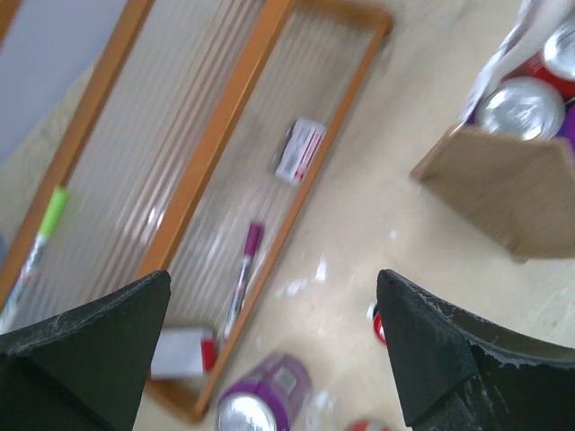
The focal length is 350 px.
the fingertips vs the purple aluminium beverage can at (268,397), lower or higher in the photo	Higher.
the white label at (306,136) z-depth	39 centimetres.
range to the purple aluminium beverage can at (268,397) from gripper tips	18 centimetres.
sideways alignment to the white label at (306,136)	3 centimetres to the right.
